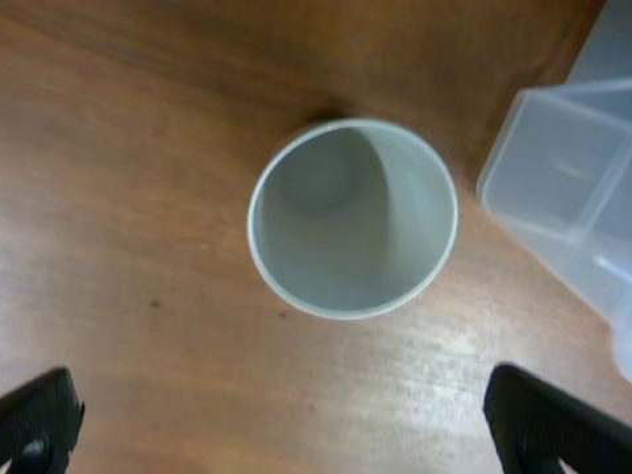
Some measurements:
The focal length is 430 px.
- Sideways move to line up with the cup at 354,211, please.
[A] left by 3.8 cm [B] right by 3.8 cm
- B
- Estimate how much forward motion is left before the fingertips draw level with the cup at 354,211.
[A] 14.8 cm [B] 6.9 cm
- A
